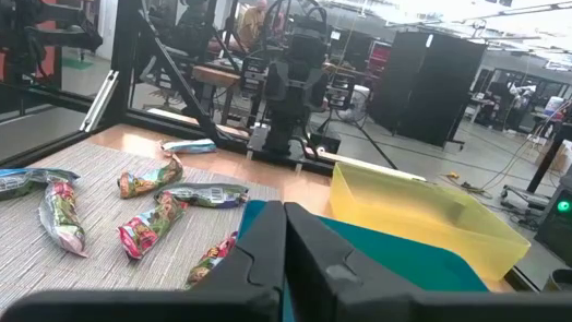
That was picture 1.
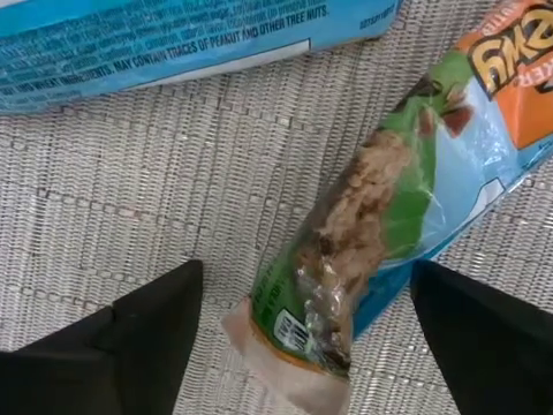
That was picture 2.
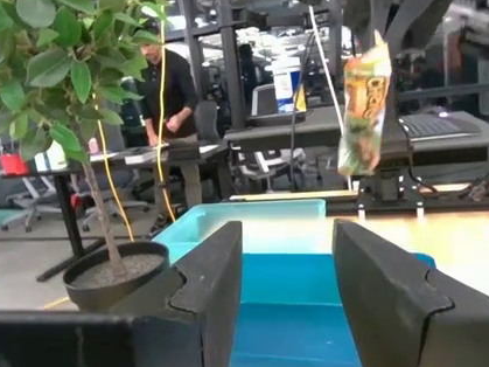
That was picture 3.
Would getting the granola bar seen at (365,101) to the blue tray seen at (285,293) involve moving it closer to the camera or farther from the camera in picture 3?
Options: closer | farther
farther
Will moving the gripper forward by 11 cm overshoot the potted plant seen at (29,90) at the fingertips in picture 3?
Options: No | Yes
No
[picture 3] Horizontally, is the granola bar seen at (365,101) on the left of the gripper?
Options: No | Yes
No
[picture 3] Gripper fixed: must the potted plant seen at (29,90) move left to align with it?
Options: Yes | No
No
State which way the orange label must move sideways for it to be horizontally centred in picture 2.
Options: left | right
left
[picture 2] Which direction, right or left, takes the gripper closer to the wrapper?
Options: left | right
right
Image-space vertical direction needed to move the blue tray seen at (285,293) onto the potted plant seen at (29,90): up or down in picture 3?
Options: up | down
up
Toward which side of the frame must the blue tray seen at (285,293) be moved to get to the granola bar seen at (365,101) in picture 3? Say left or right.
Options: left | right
right
